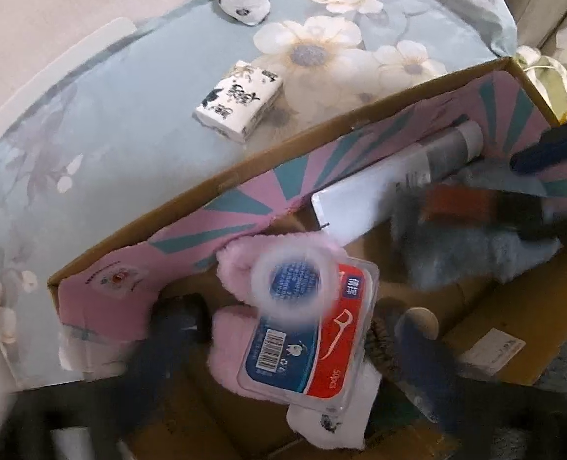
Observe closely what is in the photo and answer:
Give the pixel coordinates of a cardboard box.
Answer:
(538, 338)

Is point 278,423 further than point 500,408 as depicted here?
Yes

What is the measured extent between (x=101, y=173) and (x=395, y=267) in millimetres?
278

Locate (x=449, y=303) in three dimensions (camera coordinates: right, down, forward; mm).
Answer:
(125, 53, 199)

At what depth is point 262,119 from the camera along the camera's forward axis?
0.806 feet

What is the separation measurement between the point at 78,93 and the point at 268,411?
38.8 centimetres

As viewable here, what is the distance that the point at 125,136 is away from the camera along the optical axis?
26.2cm

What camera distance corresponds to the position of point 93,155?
10.30 inches

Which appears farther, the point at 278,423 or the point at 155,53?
the point at 155,53

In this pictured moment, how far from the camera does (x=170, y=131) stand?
257 mm

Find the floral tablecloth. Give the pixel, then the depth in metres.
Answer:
(118, 126), 0.265 metres

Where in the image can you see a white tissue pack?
(239, 99)

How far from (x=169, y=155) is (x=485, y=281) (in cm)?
28.5

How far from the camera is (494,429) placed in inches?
1.87

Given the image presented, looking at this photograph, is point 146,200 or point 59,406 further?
point 146,200

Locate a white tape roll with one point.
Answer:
(294, 282)

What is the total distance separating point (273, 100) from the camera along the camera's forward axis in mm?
249

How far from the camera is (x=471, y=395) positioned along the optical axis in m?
0.061

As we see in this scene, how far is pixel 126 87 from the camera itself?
0.896ft

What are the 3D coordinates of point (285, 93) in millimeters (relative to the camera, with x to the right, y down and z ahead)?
(2, -121, 249)

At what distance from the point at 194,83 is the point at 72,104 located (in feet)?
0.526
